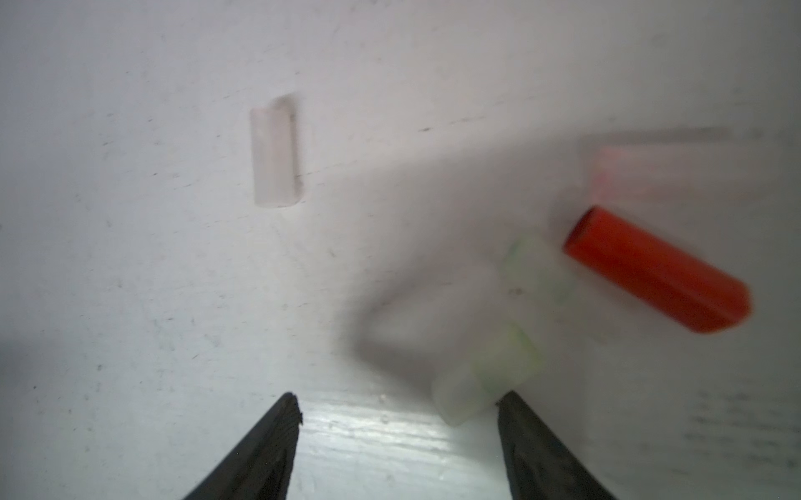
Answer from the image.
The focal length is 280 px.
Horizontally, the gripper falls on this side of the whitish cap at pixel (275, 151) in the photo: right
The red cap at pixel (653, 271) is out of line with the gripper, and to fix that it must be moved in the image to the left.
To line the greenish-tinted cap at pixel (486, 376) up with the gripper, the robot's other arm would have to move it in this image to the left.
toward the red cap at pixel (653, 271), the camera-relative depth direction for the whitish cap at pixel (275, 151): closer
